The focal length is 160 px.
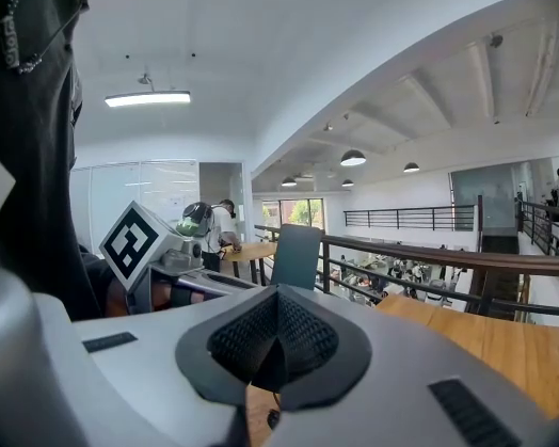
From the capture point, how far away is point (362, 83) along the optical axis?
0.847 meters

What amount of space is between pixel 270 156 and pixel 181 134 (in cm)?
189.8

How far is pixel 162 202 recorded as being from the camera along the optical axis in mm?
2587

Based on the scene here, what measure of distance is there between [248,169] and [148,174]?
1947 mm

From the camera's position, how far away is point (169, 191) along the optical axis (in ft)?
8.614

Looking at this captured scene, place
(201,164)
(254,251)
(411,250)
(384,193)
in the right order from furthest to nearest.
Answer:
(384,193), (201,164), (254,251), (411,250)

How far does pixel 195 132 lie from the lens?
271.5 centimetres

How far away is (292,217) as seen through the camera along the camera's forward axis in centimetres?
733.2

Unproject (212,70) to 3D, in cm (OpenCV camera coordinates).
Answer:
(-110.0, -244.6, 186.5)

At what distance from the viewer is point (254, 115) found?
2.938m

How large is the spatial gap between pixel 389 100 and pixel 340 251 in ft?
19.352

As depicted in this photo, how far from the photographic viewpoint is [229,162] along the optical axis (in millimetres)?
3061

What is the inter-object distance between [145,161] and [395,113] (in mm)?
5944

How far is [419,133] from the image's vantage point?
3.953 m

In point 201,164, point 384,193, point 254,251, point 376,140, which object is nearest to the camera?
point 254,251

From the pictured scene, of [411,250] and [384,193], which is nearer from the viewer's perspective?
[411,250]

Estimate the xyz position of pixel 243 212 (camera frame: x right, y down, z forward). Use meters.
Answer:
(-0.745, -0.218, 3.315)

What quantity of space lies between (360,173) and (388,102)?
3978mm

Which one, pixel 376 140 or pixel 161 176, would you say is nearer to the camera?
pixel 161 176

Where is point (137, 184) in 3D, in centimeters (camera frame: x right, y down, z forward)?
(-262.3, -67.7, 235.8)

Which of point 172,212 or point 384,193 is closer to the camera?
point 172,212

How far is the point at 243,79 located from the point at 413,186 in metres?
6.382

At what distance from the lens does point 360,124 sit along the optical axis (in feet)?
12.600
